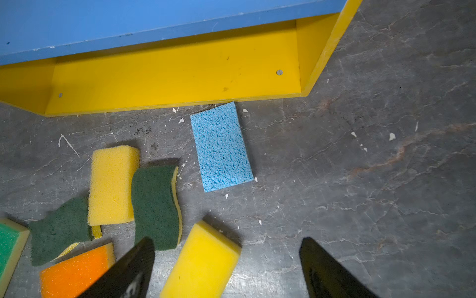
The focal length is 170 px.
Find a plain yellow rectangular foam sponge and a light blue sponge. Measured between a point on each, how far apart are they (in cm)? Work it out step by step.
Plain yellow rectangular foam sponge: pixel (209, 257), depth ~ 21.5 cm
Light blue sponge: pixel (225, 168), depth ~ 24.9 cm
Difference across the image ~ 10.6 cm
Depth difference = 24.9 - 21.5 = 3.4 cm
Distance = sqrt(difference across the image**2 + depth difference**2) = sqrt(10.6**2 + 3.4**2) = 11.1 cm
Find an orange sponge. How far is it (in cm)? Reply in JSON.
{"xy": [65, 279], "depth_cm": 25.2}
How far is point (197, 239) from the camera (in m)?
0.222
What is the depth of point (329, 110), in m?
0.252
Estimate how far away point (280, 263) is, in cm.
22.6
